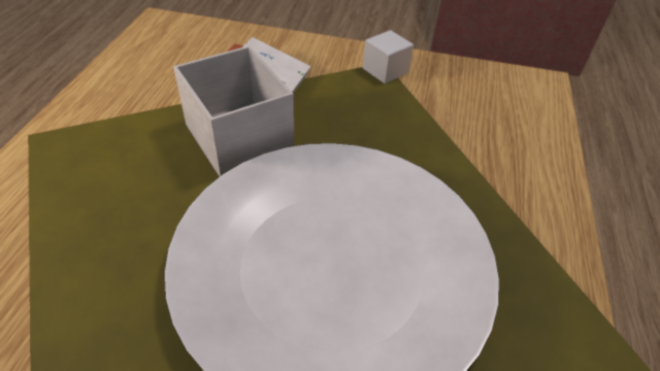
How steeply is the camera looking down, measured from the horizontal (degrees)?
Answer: 46
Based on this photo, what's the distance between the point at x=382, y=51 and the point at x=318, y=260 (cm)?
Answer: 29.0
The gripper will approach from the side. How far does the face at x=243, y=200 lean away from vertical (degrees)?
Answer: 69
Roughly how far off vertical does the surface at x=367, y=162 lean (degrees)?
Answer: 69
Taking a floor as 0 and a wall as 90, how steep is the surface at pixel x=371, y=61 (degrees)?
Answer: 90
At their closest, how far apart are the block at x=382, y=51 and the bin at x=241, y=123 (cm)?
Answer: 15.2
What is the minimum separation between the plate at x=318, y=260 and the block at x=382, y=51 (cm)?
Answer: 14.8
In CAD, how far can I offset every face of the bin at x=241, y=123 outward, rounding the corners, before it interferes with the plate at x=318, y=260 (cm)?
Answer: 1.1
